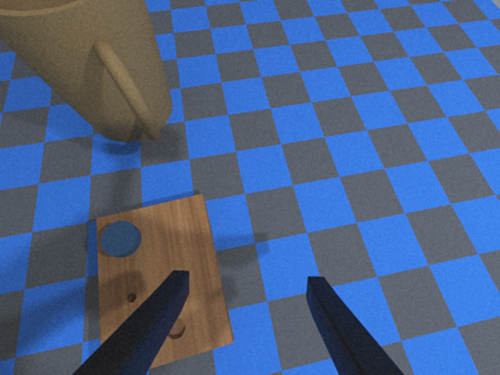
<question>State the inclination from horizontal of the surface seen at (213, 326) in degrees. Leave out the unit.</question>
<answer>0</answer>
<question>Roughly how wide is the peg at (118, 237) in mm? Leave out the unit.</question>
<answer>25</answer>
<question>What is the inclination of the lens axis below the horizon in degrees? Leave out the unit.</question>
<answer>67</answer>
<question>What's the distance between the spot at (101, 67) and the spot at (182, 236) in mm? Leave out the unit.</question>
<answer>126</answer>
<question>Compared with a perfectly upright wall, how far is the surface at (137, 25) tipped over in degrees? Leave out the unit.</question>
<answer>2</answer>
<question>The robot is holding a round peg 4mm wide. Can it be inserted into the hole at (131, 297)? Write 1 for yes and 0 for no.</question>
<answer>1</answer>
